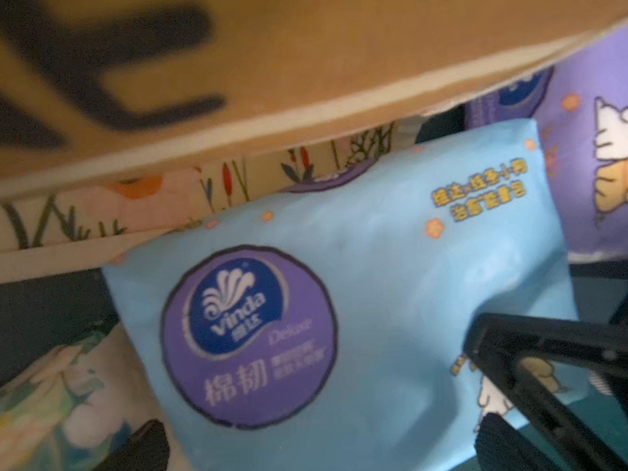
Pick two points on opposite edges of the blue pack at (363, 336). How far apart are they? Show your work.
Actual span: about 13.8 cm
Edges: (162, 410), (567, 262)
Span in pixels = sqrt((567 - 162)^2 + (410 - 262)^2) = 431 px
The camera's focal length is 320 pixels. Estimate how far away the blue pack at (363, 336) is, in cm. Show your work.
Depth = focal length * actual span / span in pixels = 320 * 13.8 / 431 = 10.2 cm
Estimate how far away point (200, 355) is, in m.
0.09
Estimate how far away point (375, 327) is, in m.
0.10
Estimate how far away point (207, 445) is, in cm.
8.7
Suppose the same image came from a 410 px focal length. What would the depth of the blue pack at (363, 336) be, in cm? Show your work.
Depth = focal length * actual span / span in pixels = 410 * 13.8 / 431 = 13.1 cm
